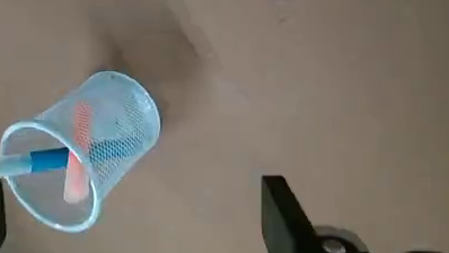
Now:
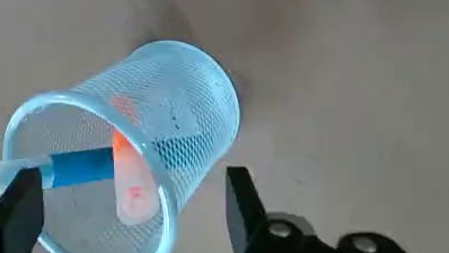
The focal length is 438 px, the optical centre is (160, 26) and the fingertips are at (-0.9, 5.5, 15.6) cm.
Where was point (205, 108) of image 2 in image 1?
[138, 120]
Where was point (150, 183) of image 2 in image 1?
[85, 180]
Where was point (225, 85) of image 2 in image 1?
[151, 107]
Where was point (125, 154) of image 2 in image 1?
[73, 160]
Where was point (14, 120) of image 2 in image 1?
[6, 132]
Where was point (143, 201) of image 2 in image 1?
[80, 190]
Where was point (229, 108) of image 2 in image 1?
[153, 122]
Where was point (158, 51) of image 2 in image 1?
[104, 81]
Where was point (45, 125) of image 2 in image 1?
[27, 135]
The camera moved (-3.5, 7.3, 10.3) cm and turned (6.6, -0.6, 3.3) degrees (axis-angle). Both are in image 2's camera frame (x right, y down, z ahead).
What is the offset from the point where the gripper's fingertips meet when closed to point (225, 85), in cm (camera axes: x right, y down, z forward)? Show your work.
In image 1: (151, 107)
Lens distortion: small
Without the rotation = (151, 107) rotated by (-6.6, 0.6, -3.3) degrees = (162, 161)
Shift in y = 161 - 85 = 76 px
Pixels from centre = 161 - 26 = 135 px
Depth = (focal length * move down - pixels from centre * move ahead) / shift = (438 * 7.3 - 135 * 10.3) / 76 = (3197.4 - 1390.5) / 76 = 1806.9 / 76 = 23.8 cm
Right of the camera = (x - centre x) * depth / focal length = (225 - 160) * 23.8 / 438 = 3.5 cm
Down from the camera = (y - centre y) * depth / focal length = (85 - 26) * 23.8 / 438 = 3.2 cm
Offset = (right, down, depth) - fingertips = (3.5, 3.2, 23.8) - (-0.9, 5.5, 15.6) = (4.4, -2.3, 8.2) cm
Would the fingertips close on that exact spot? no
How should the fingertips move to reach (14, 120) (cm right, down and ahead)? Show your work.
In image 1: (6, 132)
Lens distortion: small
Without the rotation = (6, 132) rotated by (-6.6, 0.6, -3.3) degrees = (14, 196)
Shift in y = 196 - 120 = 76 px
Pixels from centre = 196 - 26 = 170 px
Depth = (focal length * move down - pixels from centre * move ahead) / shift = (438 * 7.3 - 170 * 10.3) / 76 = (3197.4 - 1751) / 76 = 1446.4 / 76 = 19.0 cm
Right of the camera = (x - centre x) * depth / focal length = (14 - 160) * 19.0 / 438 = -6.3 cm
Down from the camera = (y - centre y) * depth / focal length = (120 - 26) * 19.0 / 438 = 4.1 cm
Offset = (right, down, depth) - fingertips = (-6.3, 4.1, 19.0) - (-0.9, 5.5, 15.6) = (-5.4, -1.4, 3.4) cm
Would the fingertips close on that exact spot? no
